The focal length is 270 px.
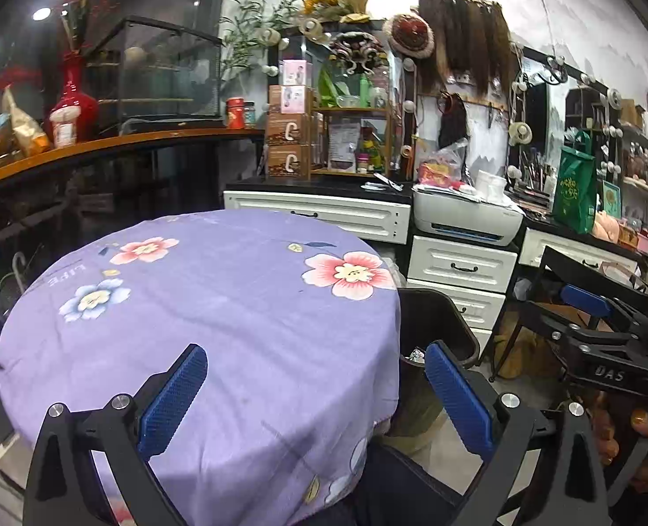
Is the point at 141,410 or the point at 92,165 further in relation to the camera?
the point at 92,165

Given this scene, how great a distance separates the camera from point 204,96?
1201mm

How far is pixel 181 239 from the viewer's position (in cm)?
56.9

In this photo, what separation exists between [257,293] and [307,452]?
0.763ft

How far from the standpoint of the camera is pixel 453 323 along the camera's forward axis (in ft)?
2.05

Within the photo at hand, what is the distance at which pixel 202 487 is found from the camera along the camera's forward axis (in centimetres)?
13.5

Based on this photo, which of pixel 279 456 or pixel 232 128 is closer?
pixel 279 456

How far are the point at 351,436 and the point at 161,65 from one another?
1530 mm

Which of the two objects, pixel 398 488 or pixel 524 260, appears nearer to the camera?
pixel 398 488

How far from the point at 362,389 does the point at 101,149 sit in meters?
0.87

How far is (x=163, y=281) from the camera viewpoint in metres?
0.39

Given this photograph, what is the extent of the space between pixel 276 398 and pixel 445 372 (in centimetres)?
17.3

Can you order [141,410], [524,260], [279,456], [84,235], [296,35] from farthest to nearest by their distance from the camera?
[84,235]
[296,35]
[524,260]
[279,456]
[141,410]

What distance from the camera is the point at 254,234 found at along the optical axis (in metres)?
0.60

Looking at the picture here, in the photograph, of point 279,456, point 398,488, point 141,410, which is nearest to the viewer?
point 141,410

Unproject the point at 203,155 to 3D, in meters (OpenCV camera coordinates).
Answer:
(-0.749, -0.680, 1.487)

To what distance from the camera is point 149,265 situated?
44.4cm

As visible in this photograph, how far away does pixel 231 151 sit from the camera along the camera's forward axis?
4.964ft

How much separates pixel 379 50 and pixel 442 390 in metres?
1.32

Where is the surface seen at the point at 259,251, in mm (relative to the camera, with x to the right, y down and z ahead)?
(-124, -23, 515)

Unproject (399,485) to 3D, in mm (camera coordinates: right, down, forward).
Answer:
(107, 306, 270)

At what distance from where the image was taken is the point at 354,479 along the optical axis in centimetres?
24.9

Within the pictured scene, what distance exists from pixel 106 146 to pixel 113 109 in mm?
264
